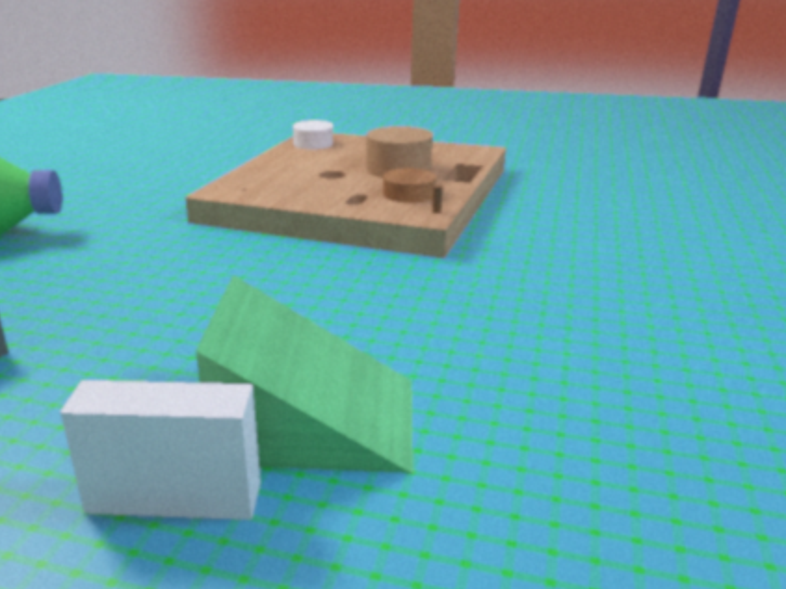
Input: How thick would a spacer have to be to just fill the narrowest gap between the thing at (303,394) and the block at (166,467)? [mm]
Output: 9 mm
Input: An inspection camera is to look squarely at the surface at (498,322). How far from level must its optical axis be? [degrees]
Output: 90 deg
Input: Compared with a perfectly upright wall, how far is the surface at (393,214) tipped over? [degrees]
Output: 88 deg
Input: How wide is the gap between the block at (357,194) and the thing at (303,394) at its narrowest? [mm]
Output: 146 mm
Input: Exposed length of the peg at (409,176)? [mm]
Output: 13 mm
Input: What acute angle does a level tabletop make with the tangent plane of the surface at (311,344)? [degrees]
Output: 33 deg
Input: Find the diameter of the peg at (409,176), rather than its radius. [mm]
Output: 37 mm
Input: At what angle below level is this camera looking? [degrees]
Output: 26 deg
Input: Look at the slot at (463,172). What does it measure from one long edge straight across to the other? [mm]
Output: 22 mm
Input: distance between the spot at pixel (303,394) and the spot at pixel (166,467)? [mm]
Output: 59 mm
